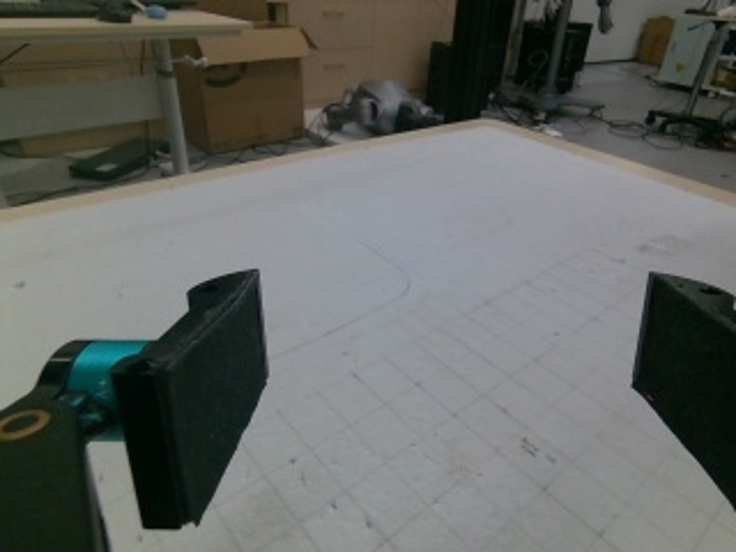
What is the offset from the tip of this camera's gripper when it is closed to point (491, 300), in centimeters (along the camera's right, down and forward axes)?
(5.6, 0.7, 18.1)

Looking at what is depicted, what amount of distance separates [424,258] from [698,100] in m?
4.243

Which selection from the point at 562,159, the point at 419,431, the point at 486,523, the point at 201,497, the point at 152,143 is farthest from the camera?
the point at 152,143

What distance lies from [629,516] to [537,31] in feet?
12.484

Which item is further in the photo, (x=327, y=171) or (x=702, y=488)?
(x=327, y=171)

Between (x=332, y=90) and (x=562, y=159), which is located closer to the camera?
(x=562, y=159)

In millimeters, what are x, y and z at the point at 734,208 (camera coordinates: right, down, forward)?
(338, -63, 434)

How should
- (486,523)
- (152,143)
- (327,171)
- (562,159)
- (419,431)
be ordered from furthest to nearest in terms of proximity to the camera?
(152,143)
(562,159)
(327,171)
(419,431)
(486,523)

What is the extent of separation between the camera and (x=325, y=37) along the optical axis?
2762 mm

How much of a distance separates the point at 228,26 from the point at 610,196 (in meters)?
1.317

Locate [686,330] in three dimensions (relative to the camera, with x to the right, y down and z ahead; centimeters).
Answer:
(5.6, 1.0, 8.4)

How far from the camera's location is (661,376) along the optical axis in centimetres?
9.2

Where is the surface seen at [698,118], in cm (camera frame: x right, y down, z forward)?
(211.1, -100.9, 303.1)

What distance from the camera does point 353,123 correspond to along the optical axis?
261.9 centimetres

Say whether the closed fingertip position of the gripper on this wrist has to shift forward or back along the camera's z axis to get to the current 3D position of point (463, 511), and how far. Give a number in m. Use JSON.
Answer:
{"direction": "forward", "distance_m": 0.066}

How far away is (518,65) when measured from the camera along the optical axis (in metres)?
3.502

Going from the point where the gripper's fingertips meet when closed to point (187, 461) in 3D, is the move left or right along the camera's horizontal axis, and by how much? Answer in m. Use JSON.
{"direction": "left", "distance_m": 0.043}

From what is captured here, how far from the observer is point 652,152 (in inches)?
105.32

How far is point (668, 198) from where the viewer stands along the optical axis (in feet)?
1.456

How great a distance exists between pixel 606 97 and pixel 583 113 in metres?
0.526

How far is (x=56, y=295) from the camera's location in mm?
286

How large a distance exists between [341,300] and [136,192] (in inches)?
8.97

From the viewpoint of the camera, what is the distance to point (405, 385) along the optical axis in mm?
232

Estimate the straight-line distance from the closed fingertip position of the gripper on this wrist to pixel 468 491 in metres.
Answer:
0.106

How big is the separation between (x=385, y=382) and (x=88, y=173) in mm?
2160

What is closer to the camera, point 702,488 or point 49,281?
point 702,488

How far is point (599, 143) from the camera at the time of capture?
9.084 feet
